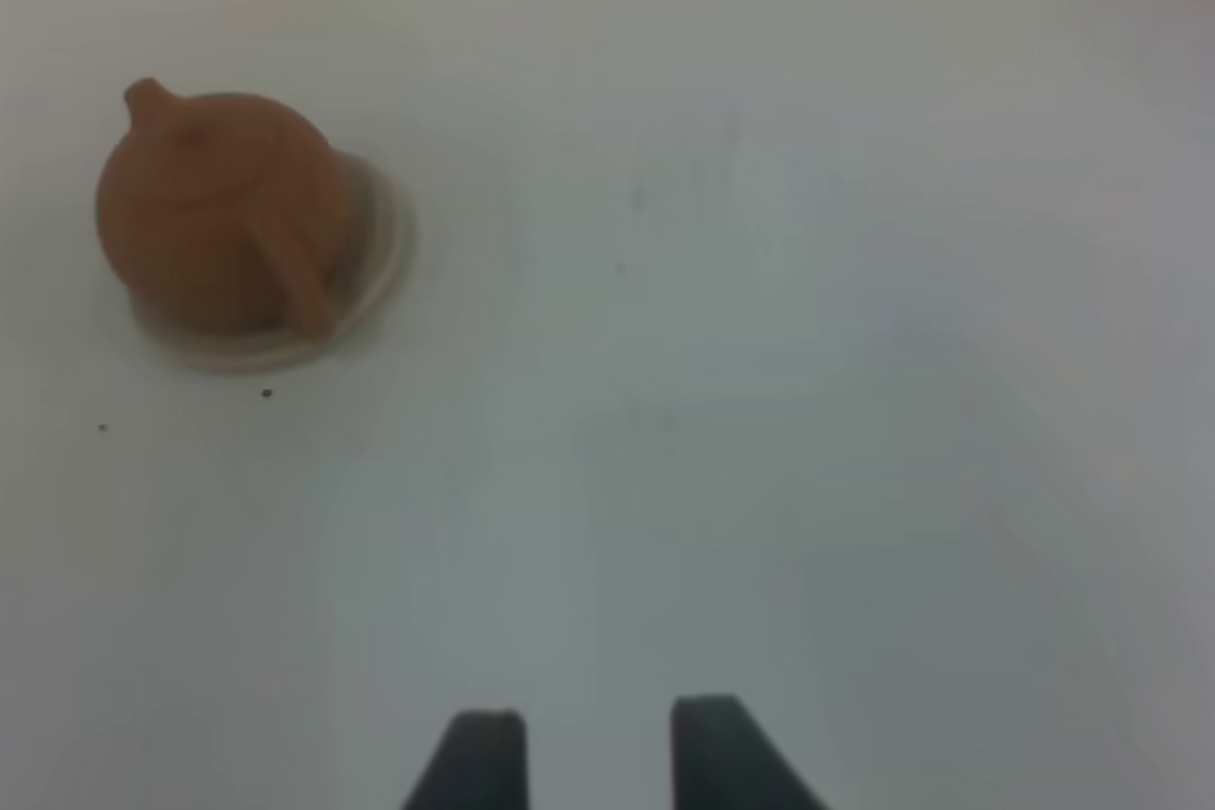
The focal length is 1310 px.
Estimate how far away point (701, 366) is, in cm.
43.1
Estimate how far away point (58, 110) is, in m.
0.60
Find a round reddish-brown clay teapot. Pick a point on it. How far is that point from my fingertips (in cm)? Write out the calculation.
Where the fingertips would meet: pixel (585, 771), depth ~ 12.0 cm
Round reddish-brown clay teapot: pixel (224, 204), depth ~ 43.8 cm
Forward = object depth - fingertip depth = 43.8 - 12.0 = 31.8 cm
Right of the fingertips ~ -10.7 cm
Down from the fingertips ~ -10.6 cm
Distance = sqrt(forward**2 + right**2 + down**2) = sqrt(31.8**2 + (-10.7)**2 + (-10.6)**2) = 35.2 cm
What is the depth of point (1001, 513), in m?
0.38
